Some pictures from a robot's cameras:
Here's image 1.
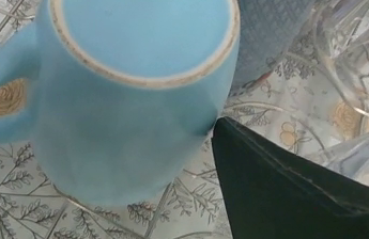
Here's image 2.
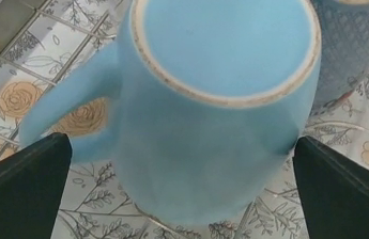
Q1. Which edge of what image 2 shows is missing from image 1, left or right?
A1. left

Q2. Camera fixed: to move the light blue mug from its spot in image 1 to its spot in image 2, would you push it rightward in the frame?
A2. yes

